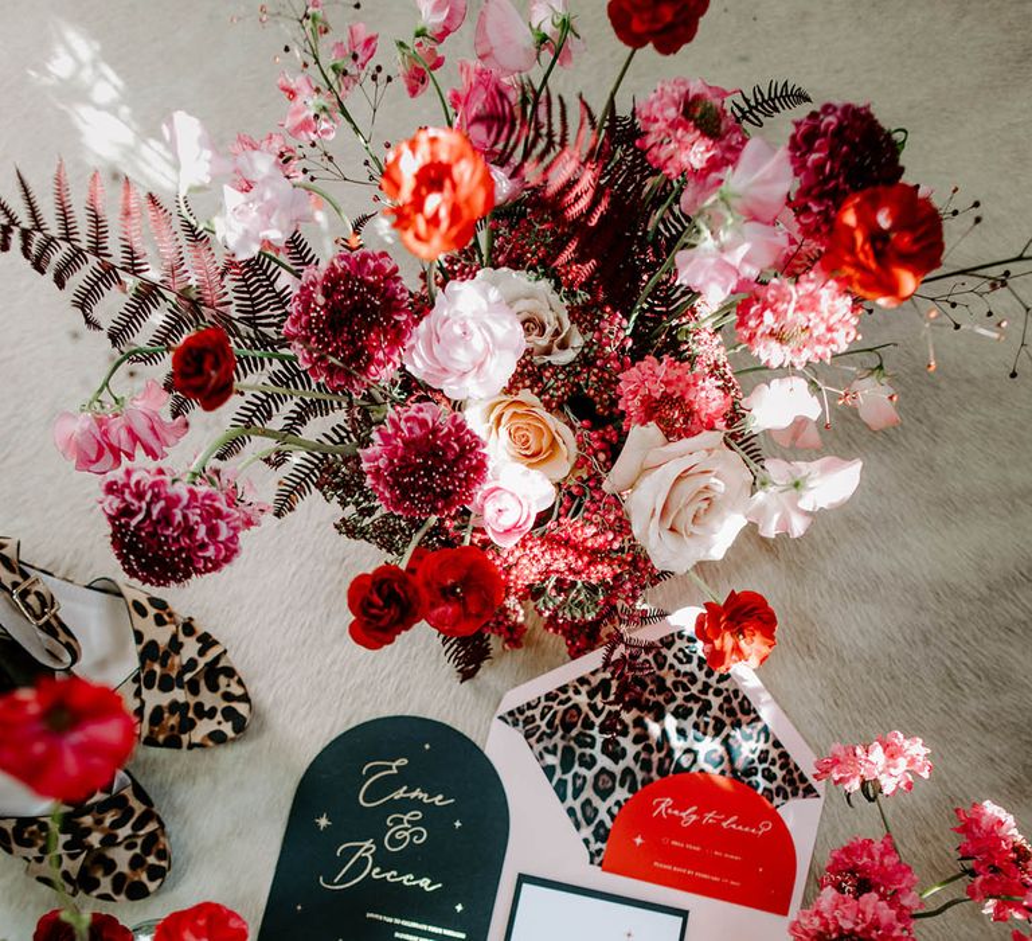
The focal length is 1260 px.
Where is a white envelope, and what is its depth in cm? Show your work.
Position in the image: (581, 839)
Opposite edges: (503, 780), (823, 788)
Size in the image = sqrt((823 - 503)**2 + (788 - 780)**2) = 320 px
Physical size ~ 18.3 cm
Depth = focal length * physical size / size in the image = 1260 * 18.3 / 320 = 72.1 cm
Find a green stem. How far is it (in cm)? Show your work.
Position in the image: (272, 437)
Opposite edges: (194, 461), (356, 445)
Size in the image = sqrt((356 - 194)**2 + (461 - 445)**2) = 163 px
Physical size ~ 7.1 cm
Depth = focal length * physical size / size in the image = 1260 * 7.1 / 163 = 54.9 cm
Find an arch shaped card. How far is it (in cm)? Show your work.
Position in the image: (393, 840)
Opposite edges: (258, 940), (487, 760)
Size in the image = sqrt((487 - 258)**2 + (940 - 760)**2) = 291 px
Physical size ~ 16.7 cm
Depth = focal length * physical size / size in the image = 1260 * 16.7 / 291 = 72.3 cm
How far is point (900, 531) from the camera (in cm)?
76.1
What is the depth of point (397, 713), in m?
0.745
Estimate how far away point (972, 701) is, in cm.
74.0
